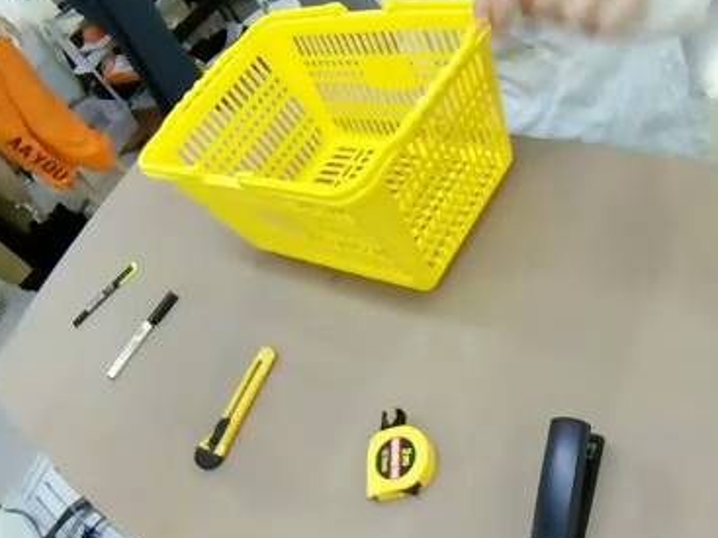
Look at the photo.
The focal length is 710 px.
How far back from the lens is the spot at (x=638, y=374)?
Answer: 523mm
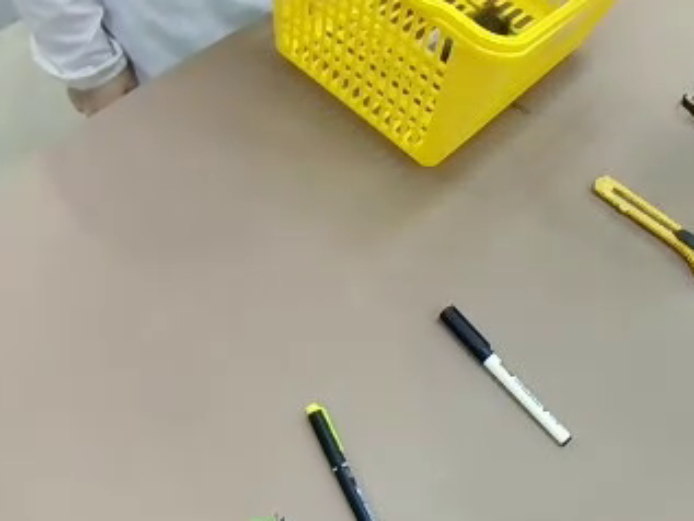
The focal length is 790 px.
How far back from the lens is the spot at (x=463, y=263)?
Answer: 637mm
